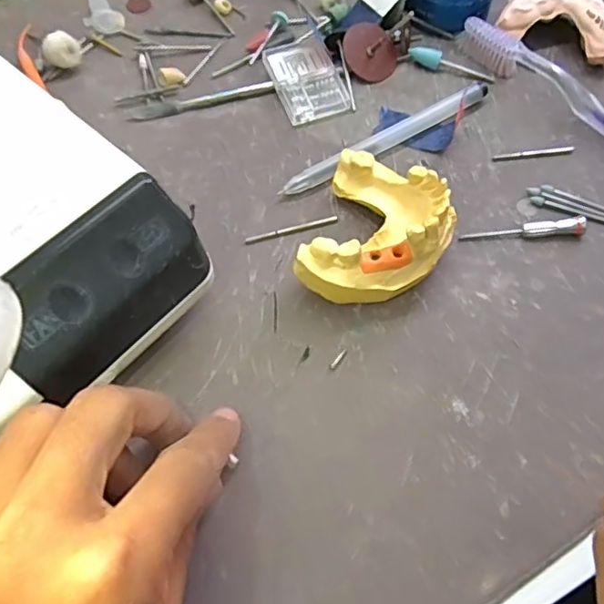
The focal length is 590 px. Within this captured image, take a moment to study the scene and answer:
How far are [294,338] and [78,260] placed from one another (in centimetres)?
9.2

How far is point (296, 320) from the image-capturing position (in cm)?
25.5

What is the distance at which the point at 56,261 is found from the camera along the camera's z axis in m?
0.19

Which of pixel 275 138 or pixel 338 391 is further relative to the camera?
pixel 275 138

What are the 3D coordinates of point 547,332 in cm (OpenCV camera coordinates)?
(10.7, 1.4, 25.1)

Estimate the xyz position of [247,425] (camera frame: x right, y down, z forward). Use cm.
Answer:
(-2.1, 4.7, 23.6)

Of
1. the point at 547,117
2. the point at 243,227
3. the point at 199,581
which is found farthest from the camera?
the point at 547,117

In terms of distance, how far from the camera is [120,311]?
0.21 meters

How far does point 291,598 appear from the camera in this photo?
0.21 metres

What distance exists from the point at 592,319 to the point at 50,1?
0.34 meters

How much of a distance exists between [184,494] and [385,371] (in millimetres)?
100

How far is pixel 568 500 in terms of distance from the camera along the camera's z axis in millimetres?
221

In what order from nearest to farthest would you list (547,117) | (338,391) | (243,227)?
(338,391) → (243,227) → (547,117)

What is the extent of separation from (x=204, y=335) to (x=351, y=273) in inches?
2.64

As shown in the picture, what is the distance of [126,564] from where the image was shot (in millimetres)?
150

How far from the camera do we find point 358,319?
25.5 cm

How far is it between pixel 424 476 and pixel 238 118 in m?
0.20

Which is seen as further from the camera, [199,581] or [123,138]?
[123,138]

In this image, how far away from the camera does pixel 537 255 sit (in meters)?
0.27

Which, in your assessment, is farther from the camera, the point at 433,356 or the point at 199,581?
the point at 433,356

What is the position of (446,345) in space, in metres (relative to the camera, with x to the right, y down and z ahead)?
(0.062, 0.018, 0.249)

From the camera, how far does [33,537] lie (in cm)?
15.2

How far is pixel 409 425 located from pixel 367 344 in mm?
37
